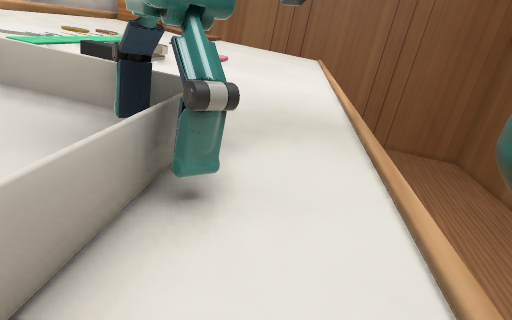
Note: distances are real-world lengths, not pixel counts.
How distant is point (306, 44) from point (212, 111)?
10.049ft

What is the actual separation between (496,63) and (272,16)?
1952mm

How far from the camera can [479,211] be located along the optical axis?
2.248 m

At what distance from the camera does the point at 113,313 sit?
0.119 m

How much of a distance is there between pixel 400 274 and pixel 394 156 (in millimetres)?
3135

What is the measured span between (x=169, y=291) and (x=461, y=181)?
314.6cm

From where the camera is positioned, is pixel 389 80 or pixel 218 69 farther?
pixel 389 80

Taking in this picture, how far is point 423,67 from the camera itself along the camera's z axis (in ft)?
9.729

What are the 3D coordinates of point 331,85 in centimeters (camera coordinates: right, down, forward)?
(18.7, -18.4, 83.8)

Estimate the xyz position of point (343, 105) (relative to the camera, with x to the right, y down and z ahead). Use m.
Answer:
(0.152, -0.095, 0.589)

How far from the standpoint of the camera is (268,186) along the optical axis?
0.238 m

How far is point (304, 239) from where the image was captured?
0.185m

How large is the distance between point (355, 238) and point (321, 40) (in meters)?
3.057

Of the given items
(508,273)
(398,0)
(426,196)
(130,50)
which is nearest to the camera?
(130,50)

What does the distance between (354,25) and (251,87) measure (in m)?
2.682

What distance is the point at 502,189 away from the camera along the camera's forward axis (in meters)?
2.502

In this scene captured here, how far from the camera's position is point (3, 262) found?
0.098 metres

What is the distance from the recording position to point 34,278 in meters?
0.114

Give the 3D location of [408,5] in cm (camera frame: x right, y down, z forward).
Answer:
(126.8, -128.5, 281.9)

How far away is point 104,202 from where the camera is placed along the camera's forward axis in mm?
151

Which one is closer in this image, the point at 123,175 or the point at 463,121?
the point at 123,175

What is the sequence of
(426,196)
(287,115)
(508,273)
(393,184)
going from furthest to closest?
(426,196) > (508,273) > (287,115) > (393,184)

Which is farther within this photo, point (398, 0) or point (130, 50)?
point (398, 0)
